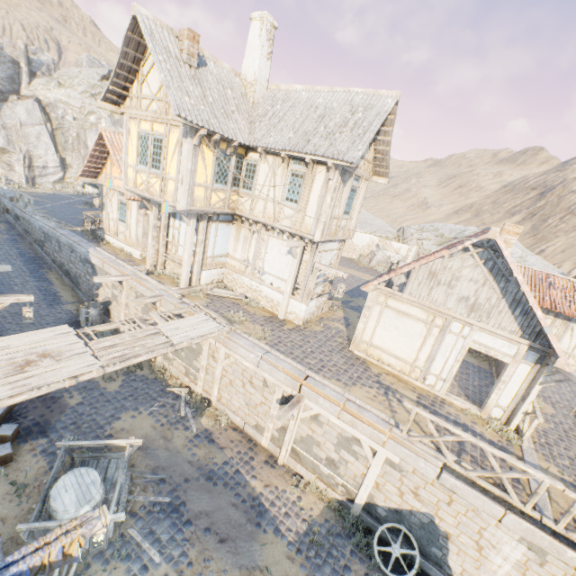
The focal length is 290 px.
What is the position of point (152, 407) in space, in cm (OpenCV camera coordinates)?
(-527, 464, 1120)

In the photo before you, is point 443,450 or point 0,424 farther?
point 0,424

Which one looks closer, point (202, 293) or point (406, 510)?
point (406, 510)

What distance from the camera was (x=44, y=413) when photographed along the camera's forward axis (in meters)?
9.91

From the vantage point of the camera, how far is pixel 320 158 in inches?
421

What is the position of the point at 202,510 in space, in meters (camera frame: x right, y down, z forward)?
(-2.44, 6.40, 8.27)

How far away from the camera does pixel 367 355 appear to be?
1184 cm

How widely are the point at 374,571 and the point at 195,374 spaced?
8757 mm

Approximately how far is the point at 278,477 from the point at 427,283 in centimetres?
841

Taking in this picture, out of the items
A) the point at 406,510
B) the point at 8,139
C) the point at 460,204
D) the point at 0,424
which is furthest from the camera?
the point at 460,204

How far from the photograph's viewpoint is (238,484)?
30.2 feet

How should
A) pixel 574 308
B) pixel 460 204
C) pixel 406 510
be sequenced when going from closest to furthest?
pixel 406 510, pixel 574 308, pixel 460 204

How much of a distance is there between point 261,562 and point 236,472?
99.5 inches

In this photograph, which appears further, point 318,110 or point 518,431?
point 318,110

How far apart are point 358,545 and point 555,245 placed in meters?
54.0

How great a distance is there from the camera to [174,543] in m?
7.43

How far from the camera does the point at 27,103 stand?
37.8 meters

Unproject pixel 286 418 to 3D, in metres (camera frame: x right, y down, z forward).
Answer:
(-0.04, 3.79, 8.40)

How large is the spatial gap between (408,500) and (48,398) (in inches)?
493

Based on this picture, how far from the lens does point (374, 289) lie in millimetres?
10828

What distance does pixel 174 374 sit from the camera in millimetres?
13055

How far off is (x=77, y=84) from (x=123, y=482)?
176 feet

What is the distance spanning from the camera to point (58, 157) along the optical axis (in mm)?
39469
